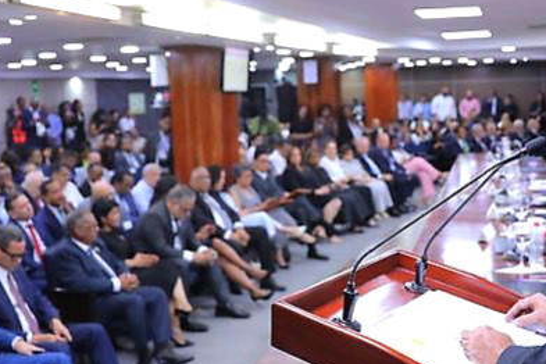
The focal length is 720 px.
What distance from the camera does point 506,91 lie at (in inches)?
789

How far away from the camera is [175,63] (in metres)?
8.36

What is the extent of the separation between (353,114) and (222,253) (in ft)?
37.7

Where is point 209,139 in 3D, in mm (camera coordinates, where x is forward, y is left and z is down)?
(8427, 749, -500)

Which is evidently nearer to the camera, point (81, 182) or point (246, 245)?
point (246, 245)

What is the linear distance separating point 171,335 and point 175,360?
277mm

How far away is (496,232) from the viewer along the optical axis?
14.6 ft

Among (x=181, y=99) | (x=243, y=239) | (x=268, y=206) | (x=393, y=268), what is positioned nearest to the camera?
(x=393, y=268)

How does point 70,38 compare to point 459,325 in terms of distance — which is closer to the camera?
point 459,325

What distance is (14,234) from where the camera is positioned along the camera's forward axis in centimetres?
362

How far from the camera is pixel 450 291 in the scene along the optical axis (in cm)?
169

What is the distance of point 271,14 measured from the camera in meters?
6.67

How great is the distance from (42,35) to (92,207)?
3.06m

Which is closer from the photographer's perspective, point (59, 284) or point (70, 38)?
point (59, 284)

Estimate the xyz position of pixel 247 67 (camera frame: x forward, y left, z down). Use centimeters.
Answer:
(927, 32, -149)

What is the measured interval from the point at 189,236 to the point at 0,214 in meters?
1.54

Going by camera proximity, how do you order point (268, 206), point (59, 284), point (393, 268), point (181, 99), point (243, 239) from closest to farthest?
point (393, 268) → point (59, 284) → point (243, 239) → point (268, 206) → point (181, 99)

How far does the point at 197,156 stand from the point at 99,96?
40.5ft

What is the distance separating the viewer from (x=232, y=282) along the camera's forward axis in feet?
19.2

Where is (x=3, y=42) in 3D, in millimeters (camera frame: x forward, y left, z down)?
(8044, 3022, -1568)

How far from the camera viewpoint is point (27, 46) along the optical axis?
876 cm

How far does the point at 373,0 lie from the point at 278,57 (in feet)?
24.0

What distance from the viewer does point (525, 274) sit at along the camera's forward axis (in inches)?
129
